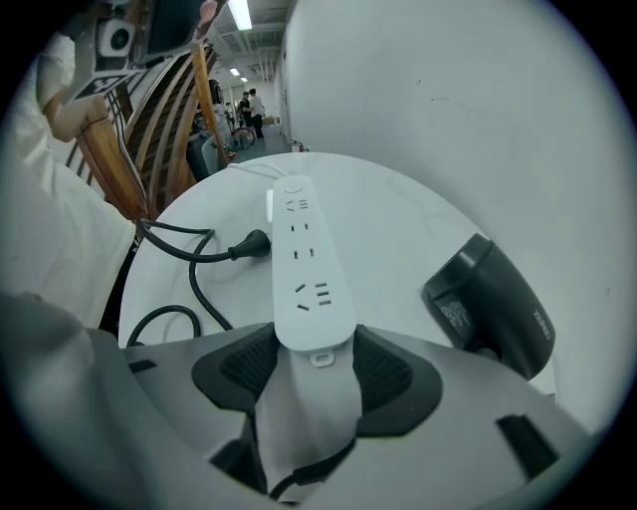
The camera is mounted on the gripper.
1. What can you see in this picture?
A gripper reaches over a round white table holding a white power strip, a black plug with its cord and a dark hair dryer, with people standing in the background.
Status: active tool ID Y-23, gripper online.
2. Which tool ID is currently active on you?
The active tool ID is Y-23.
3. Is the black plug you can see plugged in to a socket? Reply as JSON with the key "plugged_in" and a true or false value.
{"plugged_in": false}
4. How do the spot at pixel (334, 242) and the spot at pixel (437, 185) compare, which is closer to the camera?
the spot at pixel (334, 242)
5. Estimate the camera's range to the white power strip seen at (305, 268).
102 mm
6. what's the real distance the spot at pixel (334, 242) to the spot at pixel (437, 185)
306 mm
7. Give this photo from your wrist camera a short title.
Power strip on a round white table
8. Tell me the distance between the white power strip seen at (305, 268) and the spot at pixel (273, 151).
2947 mm
